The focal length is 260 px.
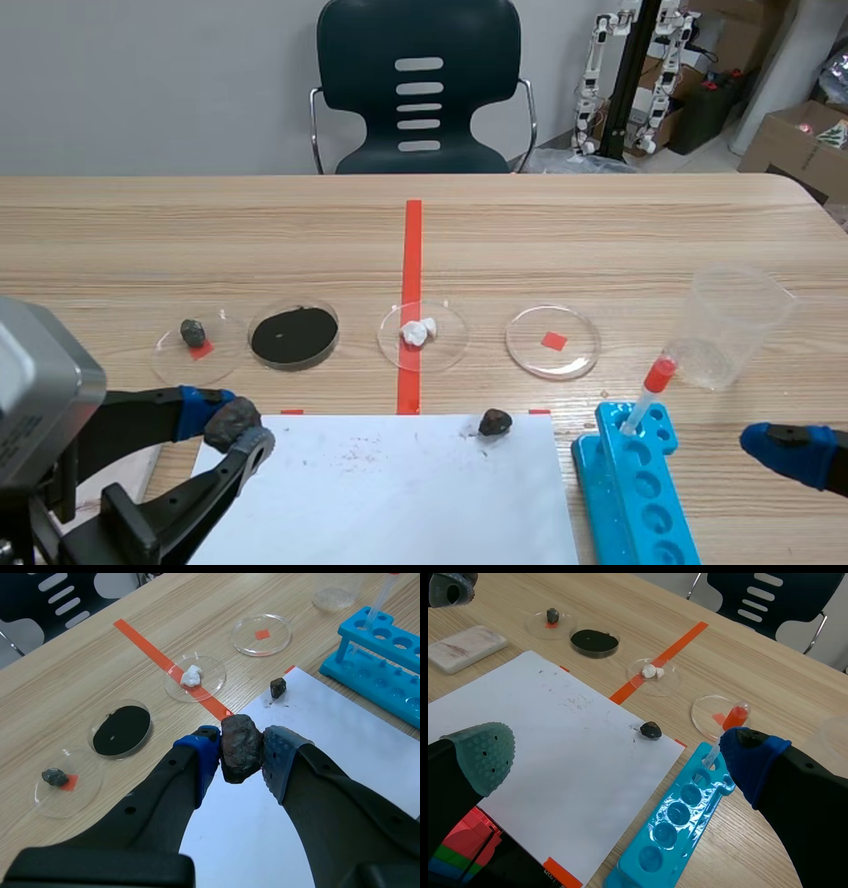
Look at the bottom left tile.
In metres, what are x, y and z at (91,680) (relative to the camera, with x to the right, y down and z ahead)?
(-0.196, -0.089, 0.416)

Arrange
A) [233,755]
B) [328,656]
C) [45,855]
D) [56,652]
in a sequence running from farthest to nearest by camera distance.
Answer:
[56,652], [328,656], [233,755], [45,855]

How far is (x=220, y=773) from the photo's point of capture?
298 mm

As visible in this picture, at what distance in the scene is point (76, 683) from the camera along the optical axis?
0.42 m

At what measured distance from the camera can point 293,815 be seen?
0.384ft

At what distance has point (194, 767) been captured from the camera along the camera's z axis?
11.2cm

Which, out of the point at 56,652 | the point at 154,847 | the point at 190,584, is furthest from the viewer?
the point at 190,584

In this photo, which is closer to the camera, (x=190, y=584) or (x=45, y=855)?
(x=45, y=855)

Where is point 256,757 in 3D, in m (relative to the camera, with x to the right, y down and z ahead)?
(0.023, 0.012, 0.137)

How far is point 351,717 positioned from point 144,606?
424mm

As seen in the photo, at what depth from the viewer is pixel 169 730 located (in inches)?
13.40

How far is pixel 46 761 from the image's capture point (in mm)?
347

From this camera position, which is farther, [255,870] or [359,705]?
[359,705]

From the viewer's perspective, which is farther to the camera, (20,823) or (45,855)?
(20,823)

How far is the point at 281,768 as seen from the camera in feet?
0.40

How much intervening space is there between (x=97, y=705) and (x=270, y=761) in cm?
32.7

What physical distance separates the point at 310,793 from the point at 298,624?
37.6cm

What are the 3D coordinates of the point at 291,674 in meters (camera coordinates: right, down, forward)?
(0.109, -0.083, 0.355)

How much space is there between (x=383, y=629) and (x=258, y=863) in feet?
0.91

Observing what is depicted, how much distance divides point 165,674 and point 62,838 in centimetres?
25.6

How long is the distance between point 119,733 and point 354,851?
0.32m

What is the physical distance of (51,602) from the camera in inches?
36.57

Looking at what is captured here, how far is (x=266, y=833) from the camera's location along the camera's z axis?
0.26 meters
